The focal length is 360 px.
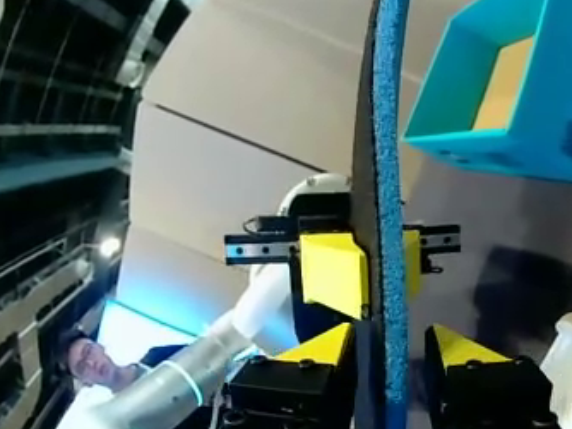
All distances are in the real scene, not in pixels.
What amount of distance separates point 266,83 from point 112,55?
480.6cm

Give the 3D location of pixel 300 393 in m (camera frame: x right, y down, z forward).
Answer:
(0.001, 0.041, 0.076)

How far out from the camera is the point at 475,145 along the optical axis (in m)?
0.42

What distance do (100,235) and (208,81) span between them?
221.66 inches

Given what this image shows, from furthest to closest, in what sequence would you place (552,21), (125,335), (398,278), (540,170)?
(125,335) > (540,170) > (552,21) > (398,278)

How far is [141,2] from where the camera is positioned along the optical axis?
4.70 meters

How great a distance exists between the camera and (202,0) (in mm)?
1643

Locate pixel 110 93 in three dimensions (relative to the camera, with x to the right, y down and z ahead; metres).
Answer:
(-3.168, -1.932, 5.486)

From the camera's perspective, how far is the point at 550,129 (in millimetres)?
309

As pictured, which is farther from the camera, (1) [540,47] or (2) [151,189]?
(2) [151,189]

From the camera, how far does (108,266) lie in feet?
20.47

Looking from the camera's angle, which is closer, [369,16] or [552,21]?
[552,21]

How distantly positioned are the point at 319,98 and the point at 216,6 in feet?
2.50

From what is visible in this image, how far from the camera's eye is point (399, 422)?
0.08m

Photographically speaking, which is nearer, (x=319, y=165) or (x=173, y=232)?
(x=319, y=165)

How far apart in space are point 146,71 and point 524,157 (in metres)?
6.24

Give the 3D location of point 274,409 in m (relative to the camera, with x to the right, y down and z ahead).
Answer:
(-0.006, 0.046, 0.079)

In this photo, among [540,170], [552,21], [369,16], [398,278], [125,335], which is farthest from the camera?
[125,335]

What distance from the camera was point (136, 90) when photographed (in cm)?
563.6

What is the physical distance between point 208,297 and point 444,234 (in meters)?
2.04

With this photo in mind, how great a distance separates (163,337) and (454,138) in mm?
1934

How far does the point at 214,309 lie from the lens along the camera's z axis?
81.83 inches

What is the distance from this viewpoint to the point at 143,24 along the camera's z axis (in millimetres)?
4883
